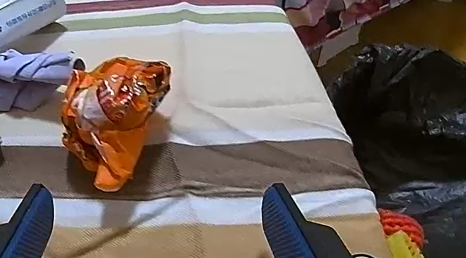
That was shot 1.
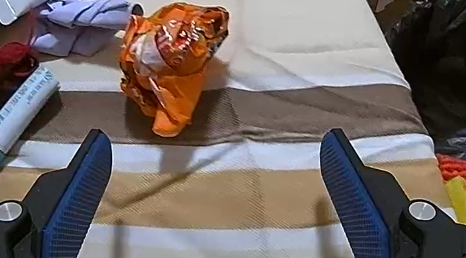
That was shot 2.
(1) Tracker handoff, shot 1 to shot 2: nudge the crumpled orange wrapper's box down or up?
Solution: up
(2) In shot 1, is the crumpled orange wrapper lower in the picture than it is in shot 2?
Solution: yes
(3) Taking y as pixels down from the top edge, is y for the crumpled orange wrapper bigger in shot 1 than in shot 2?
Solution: yes
